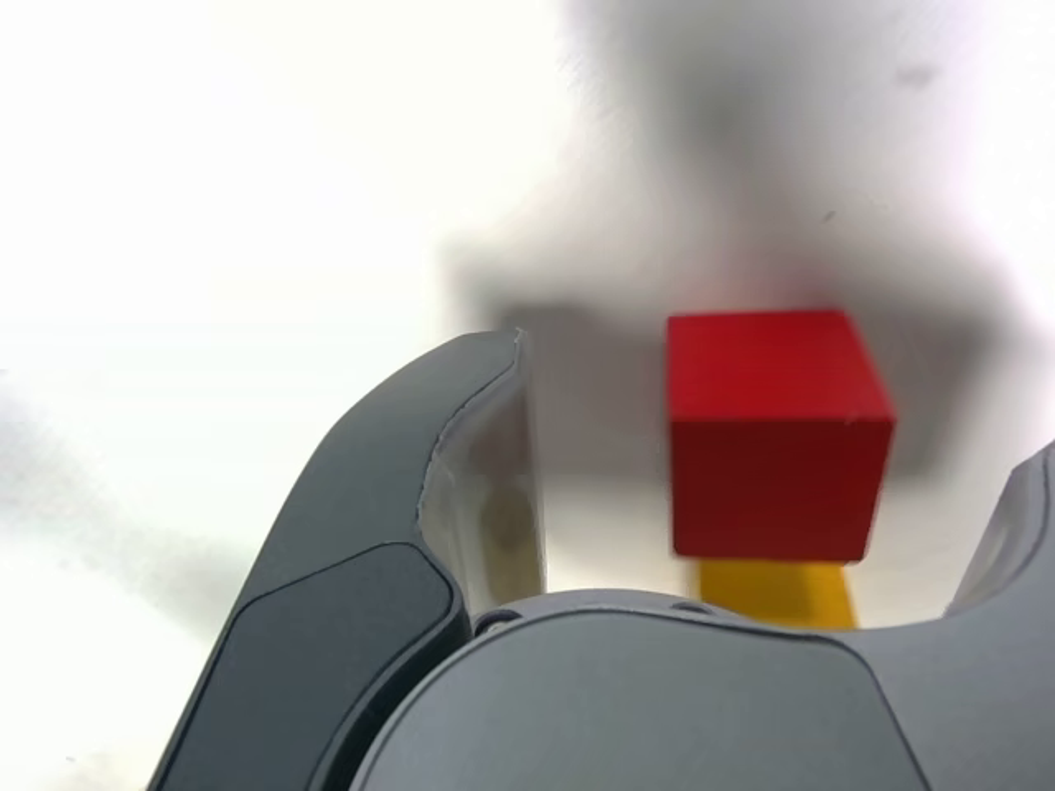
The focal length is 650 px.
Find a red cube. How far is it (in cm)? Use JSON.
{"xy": [775, 434], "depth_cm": 11.6}
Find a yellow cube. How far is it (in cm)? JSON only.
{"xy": [775, 590], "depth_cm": 17.4}
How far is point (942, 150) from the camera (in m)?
0.121
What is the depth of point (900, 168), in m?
0.124
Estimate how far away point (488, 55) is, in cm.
12.4
